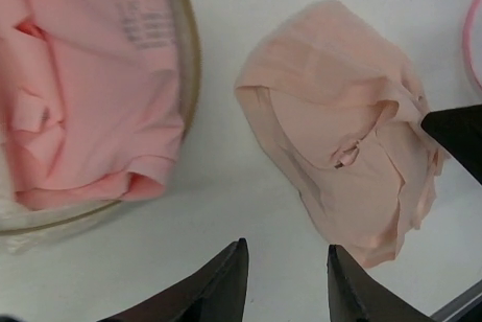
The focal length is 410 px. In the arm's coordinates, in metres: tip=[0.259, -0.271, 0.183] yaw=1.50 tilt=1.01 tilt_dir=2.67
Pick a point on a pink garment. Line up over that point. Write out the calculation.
Pink garment: pixel (86, 75)
Going straight down, the gripper lands at: (172, 228)
Gap right in the picture ≈ -0.062 m
Gap up in the picture ≈ 0.082 m
Picture right, in the arm's axes = (cos(yaw), sin(yaw)) = (cos(1.50), sin(1.50)) = (0.071, 0.997)
Picture up, in the arm's axes = (-sin(yaw), cos(yaw)) = (-0.997, 0.071)
Move = gap right · picture right + gap up · picture up = -0.062 · (0.071, 0.997) + 0.082 · (-0.997, 0.071) = (-0.086, -0.056) m
Target = tip + move = (0.259, -0.271) + (-0.086, -0.056) = (0.173, -0.327) m
Distance to move = √((-0.086)² + (-0.056)²) = 0.103 m
Lined up before moving (within 0.02 m)? 0.103 ≥ 0.02, so no
